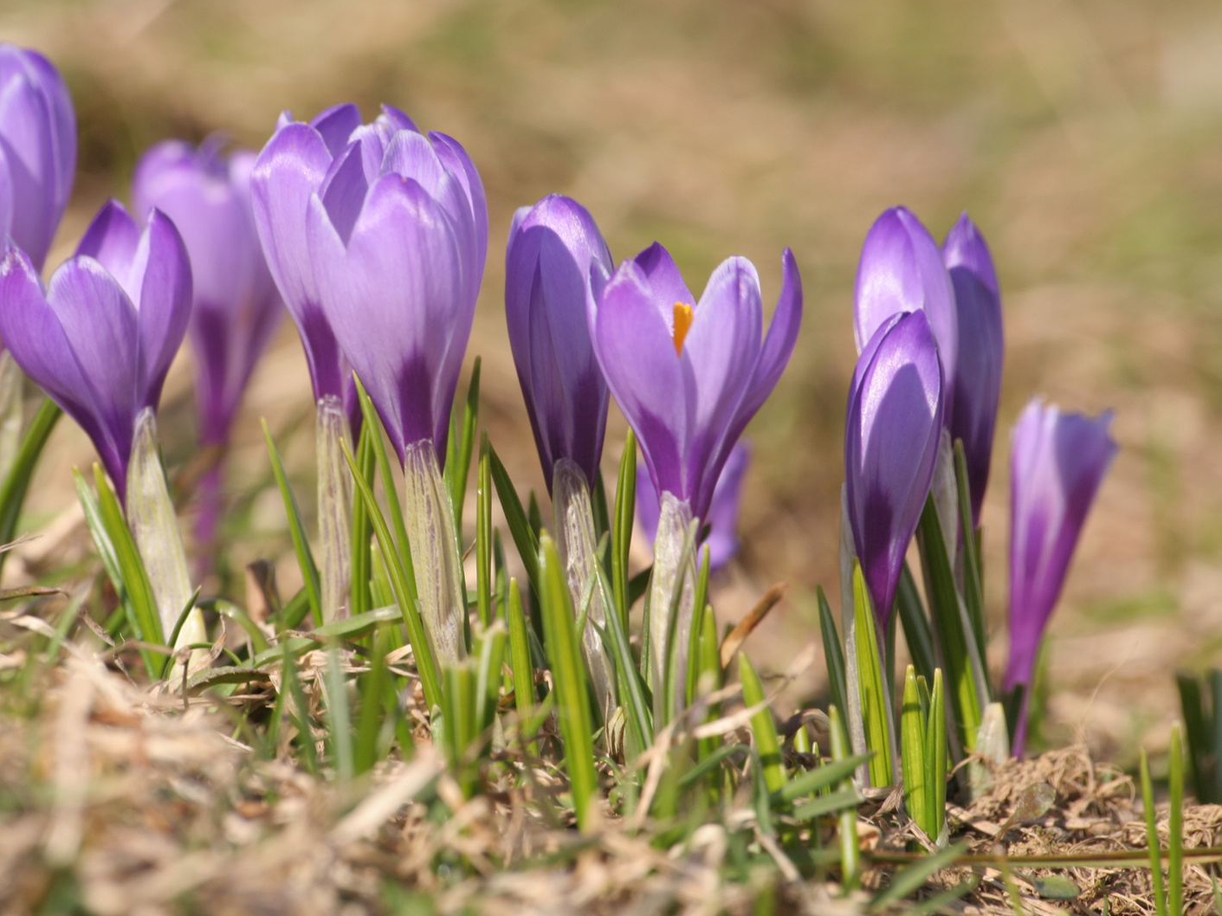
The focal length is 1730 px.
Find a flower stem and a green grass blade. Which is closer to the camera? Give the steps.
Flower stem: pixel (583, 574), depth ≈ 28.7 cm
Green grass blade: pixel (568, 680), depth ≈ 26.0 cm
Compare the depths: 26.0 < 28.7
Answer: green grass blade
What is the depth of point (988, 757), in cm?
30.6
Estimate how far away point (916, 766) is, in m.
0.284
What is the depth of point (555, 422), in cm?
28.4
